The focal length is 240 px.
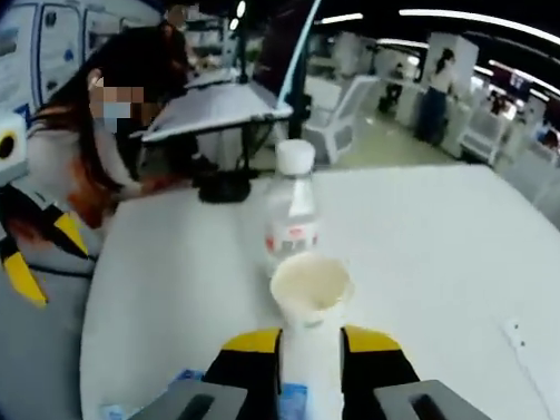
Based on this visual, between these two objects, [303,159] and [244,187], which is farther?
[244,187]

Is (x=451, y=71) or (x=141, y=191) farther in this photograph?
(x=451, y=71)

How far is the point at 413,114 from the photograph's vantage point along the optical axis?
312.7 cm

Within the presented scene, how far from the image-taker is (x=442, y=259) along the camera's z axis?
30.6cm

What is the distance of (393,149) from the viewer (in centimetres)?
262.6

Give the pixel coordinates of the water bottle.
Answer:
[293,210]

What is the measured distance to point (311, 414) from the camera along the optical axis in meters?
0.157

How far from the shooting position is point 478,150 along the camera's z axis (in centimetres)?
186.2

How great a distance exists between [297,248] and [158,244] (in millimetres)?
235

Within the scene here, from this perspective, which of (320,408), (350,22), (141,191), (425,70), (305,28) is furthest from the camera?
(350,22)

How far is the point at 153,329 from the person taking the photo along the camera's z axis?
0.224 m

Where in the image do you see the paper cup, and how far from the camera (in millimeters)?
(308, 287), 205 millimeters

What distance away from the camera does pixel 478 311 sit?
0.727 ft

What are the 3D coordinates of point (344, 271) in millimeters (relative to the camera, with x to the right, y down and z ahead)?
(58, 55, 203)

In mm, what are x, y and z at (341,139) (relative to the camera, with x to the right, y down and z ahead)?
(354, -418, 1318)

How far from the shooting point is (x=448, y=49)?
2.277 meters

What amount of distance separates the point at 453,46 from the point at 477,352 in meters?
3.939

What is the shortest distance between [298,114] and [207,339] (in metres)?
0.458

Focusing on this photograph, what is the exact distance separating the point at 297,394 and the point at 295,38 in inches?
18.10
